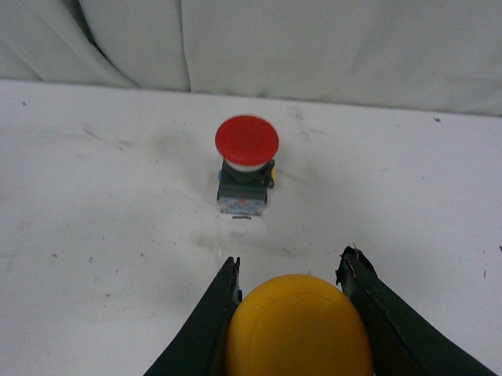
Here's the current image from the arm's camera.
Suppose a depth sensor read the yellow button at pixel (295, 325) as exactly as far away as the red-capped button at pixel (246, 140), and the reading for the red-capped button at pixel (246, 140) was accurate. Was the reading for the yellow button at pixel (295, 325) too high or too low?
Too high.

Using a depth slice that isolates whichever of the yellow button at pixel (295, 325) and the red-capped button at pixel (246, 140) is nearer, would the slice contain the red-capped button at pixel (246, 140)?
No.

